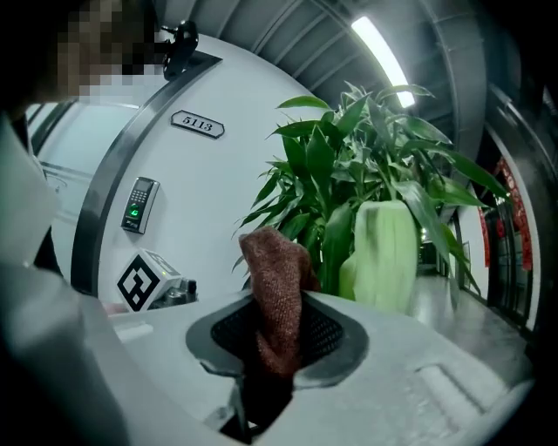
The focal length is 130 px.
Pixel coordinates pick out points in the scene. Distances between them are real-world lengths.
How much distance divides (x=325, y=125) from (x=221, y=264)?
0.516 metres

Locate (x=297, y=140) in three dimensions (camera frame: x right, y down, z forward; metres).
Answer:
(0.037, -0.181, 0.258)

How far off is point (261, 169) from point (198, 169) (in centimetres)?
29.5

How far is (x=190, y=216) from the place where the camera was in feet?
1.362

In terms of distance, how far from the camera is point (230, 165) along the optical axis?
0.535m

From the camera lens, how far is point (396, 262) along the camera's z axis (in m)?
0.077

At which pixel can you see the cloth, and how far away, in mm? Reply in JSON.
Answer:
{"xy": [275, 270], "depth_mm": 84}

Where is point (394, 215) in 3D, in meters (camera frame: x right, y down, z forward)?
(0.105, -0.007, 0.099)

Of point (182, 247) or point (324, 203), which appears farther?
point (182, 247)

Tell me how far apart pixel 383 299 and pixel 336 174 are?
28.6cm

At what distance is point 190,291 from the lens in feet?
0.499

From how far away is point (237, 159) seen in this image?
21.94 inches

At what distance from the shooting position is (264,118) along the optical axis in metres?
0.705

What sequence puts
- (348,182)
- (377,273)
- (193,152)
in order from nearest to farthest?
(377,273), (348,182), (193,152)

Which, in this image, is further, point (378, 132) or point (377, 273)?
point (378, 132)

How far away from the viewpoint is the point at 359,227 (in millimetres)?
109

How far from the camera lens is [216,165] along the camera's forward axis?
1.638 feet

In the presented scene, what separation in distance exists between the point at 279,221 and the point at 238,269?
12.38 inches
